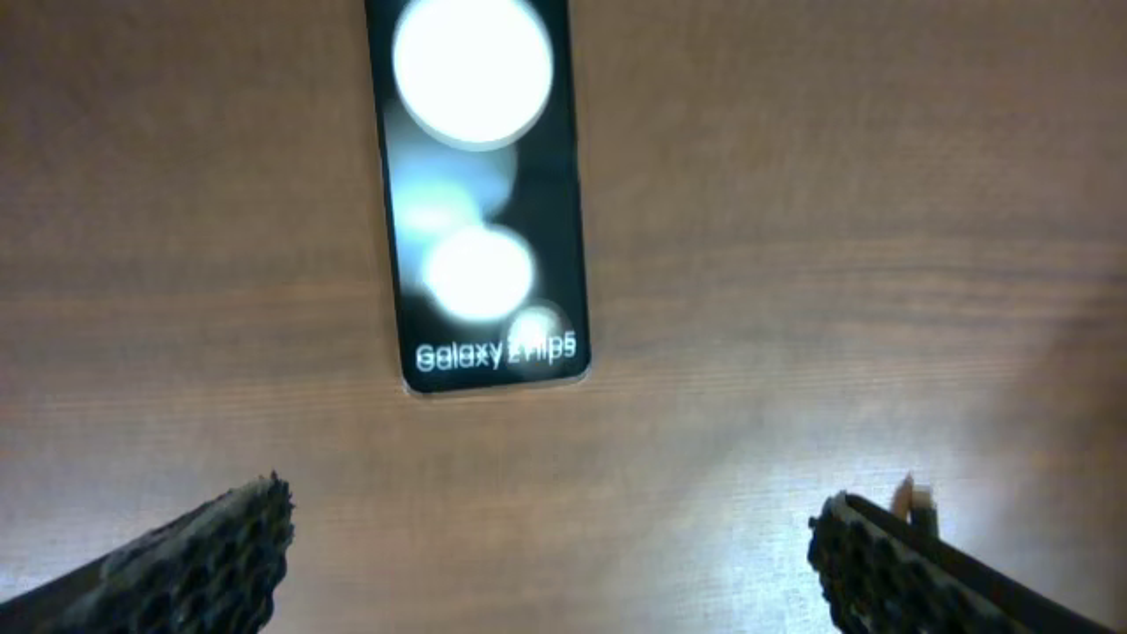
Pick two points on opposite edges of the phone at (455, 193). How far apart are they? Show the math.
Actual size ≈ 7.0 cm
Edge pixels: (383, 198), (579, 185)
Size in pixels = √((579 - 383)² + (198 - 185)²) = 196 px
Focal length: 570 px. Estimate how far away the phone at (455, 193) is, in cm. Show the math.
Distance = focal length · actual size / size in pixels = 570 · 7.0 / 196 = 20.4 cm
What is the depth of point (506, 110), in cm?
20.6
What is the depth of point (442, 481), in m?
0.22
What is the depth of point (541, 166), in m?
0.21
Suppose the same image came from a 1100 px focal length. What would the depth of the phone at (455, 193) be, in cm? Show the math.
Distance = focal length · actual size / size in pixels = 1100 · 7.0 / 196 = 39.3 cm
